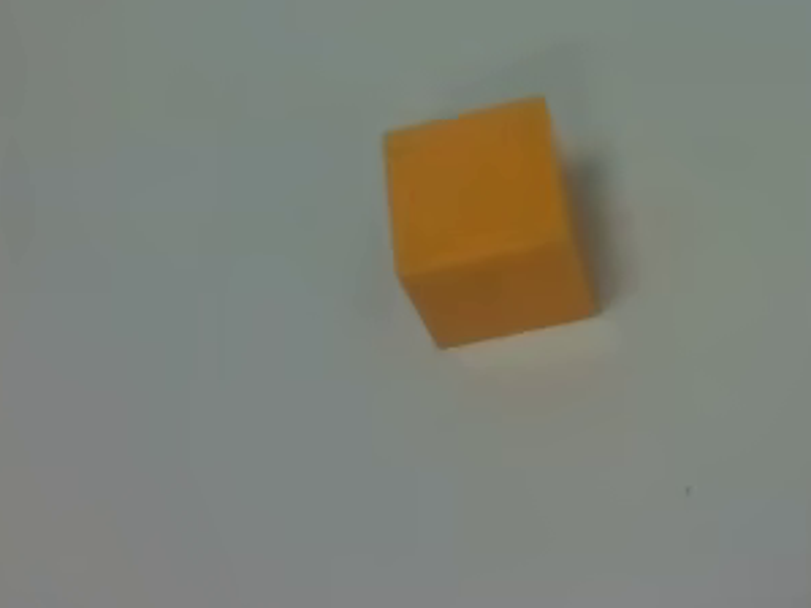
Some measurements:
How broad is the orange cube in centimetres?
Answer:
About 3.6 cm, judging by the image.
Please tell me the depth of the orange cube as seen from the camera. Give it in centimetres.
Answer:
Depth: 32.3 cm.
